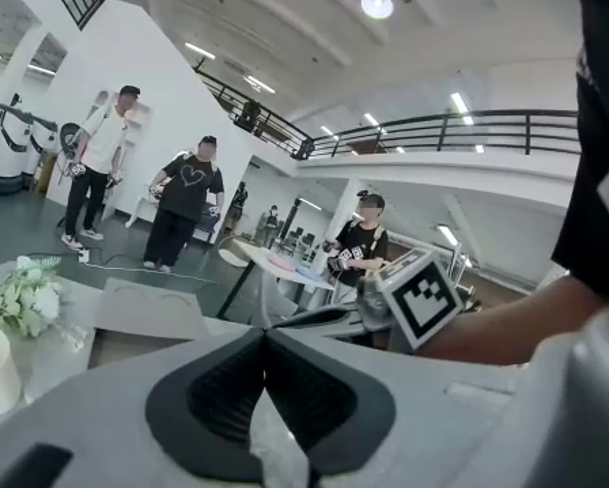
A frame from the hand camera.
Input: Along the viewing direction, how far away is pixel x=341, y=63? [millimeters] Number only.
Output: 5008
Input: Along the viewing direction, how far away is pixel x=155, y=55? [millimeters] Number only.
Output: 2001
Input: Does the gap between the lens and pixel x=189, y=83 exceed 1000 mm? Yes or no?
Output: Yes
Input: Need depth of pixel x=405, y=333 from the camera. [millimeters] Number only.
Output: 177
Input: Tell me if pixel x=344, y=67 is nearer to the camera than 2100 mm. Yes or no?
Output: No
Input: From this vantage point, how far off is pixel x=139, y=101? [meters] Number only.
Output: 2.146
